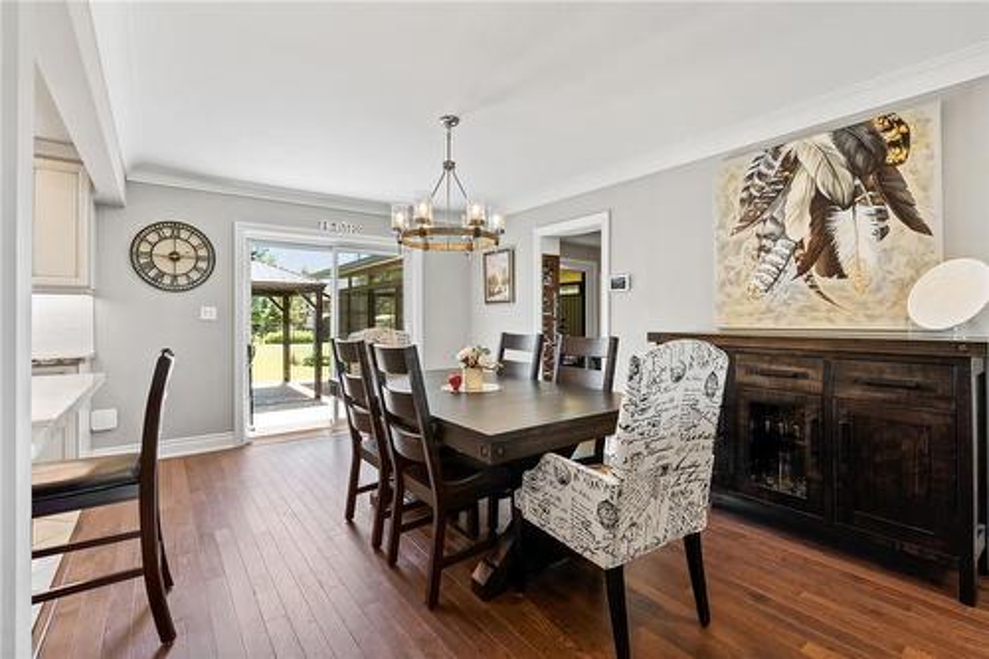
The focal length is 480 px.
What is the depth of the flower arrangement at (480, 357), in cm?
267.6
